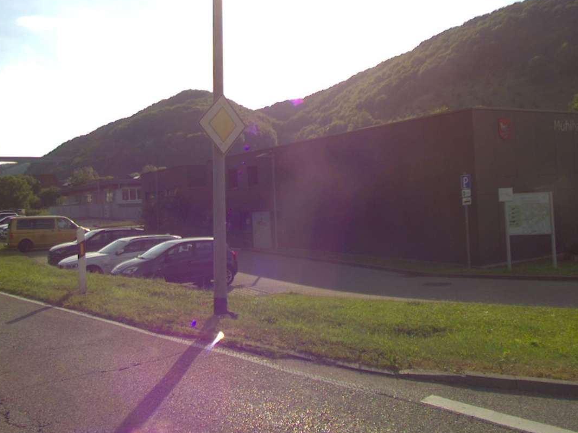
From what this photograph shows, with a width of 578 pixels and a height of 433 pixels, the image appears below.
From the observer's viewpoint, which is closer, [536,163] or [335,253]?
[536,163]

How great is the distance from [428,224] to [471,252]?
2.08 metres

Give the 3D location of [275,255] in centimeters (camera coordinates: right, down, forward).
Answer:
(-70, 181, 2600)

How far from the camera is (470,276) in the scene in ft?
56.8

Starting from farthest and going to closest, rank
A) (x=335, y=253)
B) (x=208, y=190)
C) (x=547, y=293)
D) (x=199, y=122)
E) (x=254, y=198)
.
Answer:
(x=208, y=190) > (x=254, y=198) > (x=335, y=253) > (x=547, y=293) > (x=199, y=122)

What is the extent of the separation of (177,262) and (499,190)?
1020cm

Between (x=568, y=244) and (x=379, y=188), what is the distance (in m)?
7.62

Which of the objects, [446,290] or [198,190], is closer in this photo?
[446,290]

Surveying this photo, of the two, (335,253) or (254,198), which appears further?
(254,198)

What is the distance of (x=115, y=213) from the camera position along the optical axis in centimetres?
6638

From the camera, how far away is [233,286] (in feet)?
55.4

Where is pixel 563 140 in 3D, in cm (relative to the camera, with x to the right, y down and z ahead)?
(1112, -305, 2336)

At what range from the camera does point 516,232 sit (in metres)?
17.8

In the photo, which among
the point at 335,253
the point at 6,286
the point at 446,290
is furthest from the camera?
the point at 335,253

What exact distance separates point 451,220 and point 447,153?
2.49m

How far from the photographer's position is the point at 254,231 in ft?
102

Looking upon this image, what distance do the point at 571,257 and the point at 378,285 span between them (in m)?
7.95

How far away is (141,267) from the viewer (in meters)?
15.1

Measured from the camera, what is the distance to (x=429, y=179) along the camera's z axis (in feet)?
72.3

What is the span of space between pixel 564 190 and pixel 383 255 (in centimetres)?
758

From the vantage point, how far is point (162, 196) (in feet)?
131

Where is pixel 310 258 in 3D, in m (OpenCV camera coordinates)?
(0.86, 1.77, 23.74)

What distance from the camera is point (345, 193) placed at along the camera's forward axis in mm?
26104
